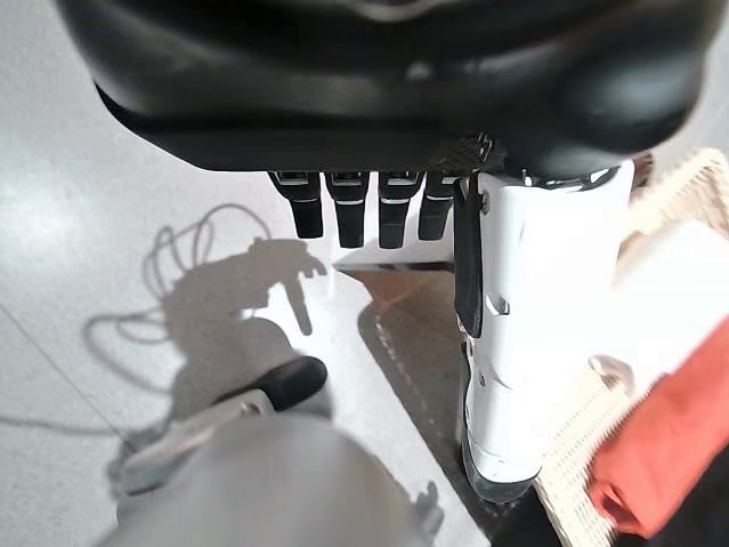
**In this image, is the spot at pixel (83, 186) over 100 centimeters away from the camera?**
No.

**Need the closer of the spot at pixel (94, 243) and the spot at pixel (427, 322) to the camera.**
That would be the spot at pixel (94, 243).

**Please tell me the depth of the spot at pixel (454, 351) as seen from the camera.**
It's 65.9 centimeters away.

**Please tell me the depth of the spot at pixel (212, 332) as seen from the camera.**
It's roughly 56.2 centimeters from the lens.

